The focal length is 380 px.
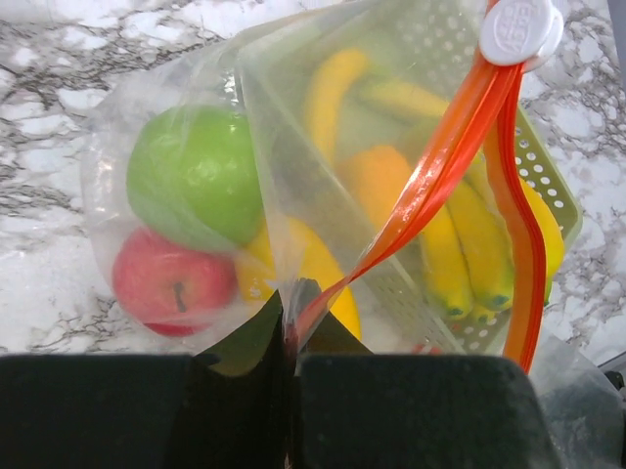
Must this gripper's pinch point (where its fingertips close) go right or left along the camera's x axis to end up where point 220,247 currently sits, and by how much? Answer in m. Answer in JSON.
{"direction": "left", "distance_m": 0.055}

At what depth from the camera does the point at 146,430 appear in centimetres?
2.9

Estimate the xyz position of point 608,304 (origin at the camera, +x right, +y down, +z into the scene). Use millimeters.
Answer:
(402, 89, 521)

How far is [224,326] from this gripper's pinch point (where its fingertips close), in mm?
136

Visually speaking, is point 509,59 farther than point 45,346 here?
No

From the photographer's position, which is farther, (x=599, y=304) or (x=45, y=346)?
(x=599, y=304)

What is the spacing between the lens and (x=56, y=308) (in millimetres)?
263

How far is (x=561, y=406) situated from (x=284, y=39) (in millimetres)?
515

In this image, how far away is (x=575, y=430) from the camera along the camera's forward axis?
0.45m

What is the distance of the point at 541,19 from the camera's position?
0.09 meters

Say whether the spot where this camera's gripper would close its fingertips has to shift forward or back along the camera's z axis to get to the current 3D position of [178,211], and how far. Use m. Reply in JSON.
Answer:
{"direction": "forward", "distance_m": 0.093}

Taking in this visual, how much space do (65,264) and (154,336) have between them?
0.08 metres

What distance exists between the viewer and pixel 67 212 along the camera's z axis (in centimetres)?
27.0

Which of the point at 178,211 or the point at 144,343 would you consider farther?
the point at 144,343

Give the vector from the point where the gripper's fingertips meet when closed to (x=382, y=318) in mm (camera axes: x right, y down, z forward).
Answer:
(71, 57, 221)

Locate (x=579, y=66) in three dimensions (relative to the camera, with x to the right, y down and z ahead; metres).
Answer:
(0.372, -0.245, 0.537)

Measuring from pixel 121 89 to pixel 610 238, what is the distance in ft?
2.05

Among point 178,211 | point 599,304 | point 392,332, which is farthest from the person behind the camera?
point 599,304

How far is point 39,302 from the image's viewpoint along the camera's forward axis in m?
0.26

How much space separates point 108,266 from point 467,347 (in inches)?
11.70

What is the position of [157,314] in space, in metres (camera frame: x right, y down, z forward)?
(-0.107, 0.050, 0.258)

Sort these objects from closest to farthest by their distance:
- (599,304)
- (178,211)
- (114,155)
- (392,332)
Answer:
1. (178,211)
2. (114,155)
3. (392,332)
4. (599,304)

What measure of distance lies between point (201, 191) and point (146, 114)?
103mm

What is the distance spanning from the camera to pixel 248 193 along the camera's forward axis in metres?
0.24

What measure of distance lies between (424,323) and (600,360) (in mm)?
340

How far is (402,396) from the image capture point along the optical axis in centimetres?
3.1

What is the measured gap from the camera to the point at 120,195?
0.915 ft
